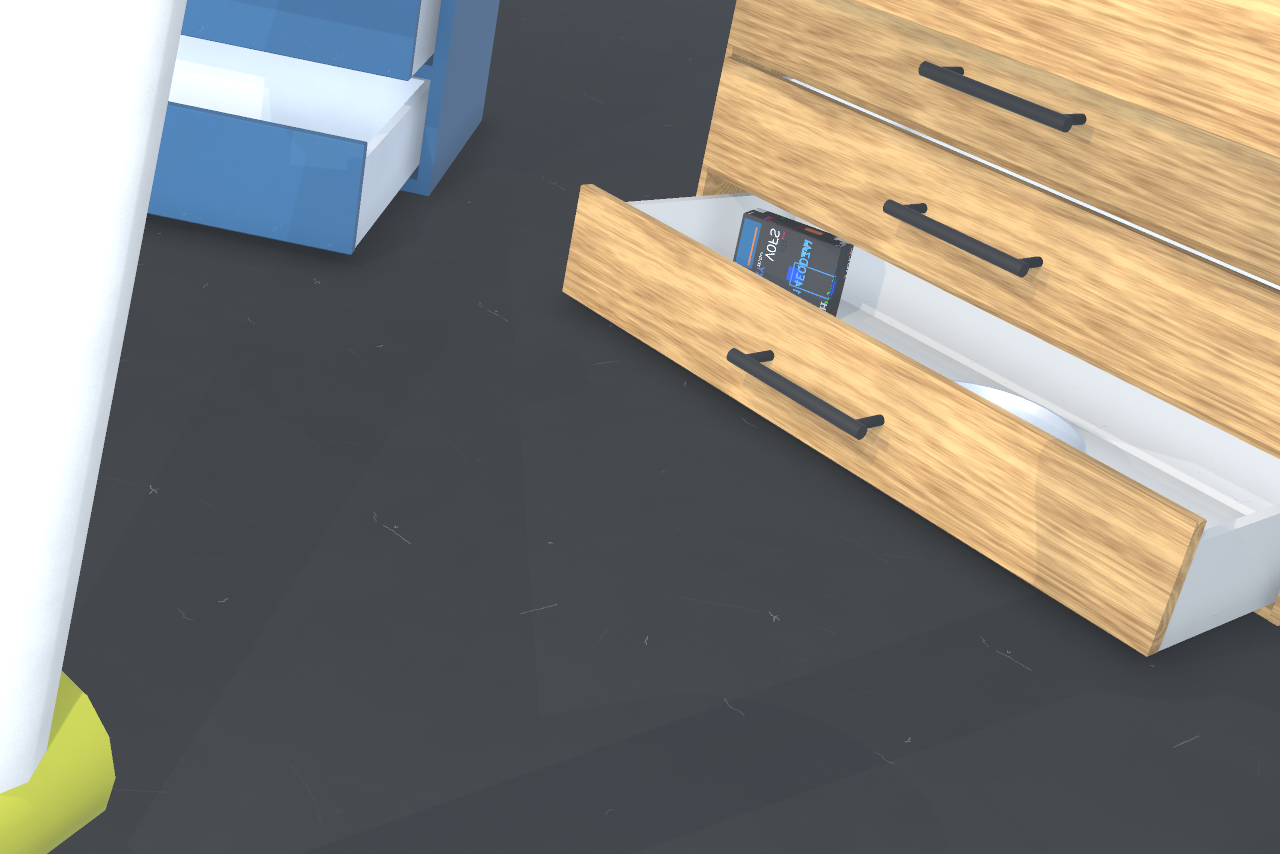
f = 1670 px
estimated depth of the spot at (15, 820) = 53.0 centimeters
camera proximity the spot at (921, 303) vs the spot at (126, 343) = the spot at (126, 343)
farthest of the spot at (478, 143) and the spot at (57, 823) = the spot at (478, 143)
